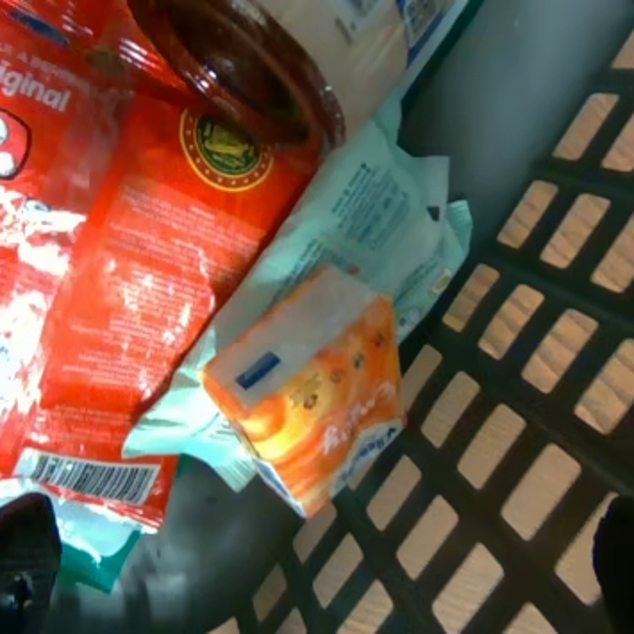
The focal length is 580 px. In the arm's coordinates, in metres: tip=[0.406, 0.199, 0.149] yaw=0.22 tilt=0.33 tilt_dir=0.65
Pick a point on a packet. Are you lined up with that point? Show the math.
Packet: pixel (304, 381)
Going straight down, the gripper lands at: (254, 394)
Gap right in the picture ~ 0.013 m
Gap up in the picture ~ 0.001 m
Picture right, in the arm's axes = (cos(yaw), sin(yaw)) = (cos(0.22), sin(0.22)) = (0.976, 0.218)
Picture up, in the arm's axes = (-sin(yaw), cos(yaw)) = (-0.218, 0.976)
Move = gap right * picture right + gap up * picture up = 0.013 * (0.976, 0.218) + 0.001 * (-0.218, 0.976) = (0.012, 0.004) m
Target = tip + move = (0.406, 0.199) + (0.012, 0.004) = (0.418, 0.203) m
Length of the move = sqrt(0.012**2 + 0.004**2) = 0.013 m
Lined up (within 0.02 m)? 0.013 < 0.02, so yes
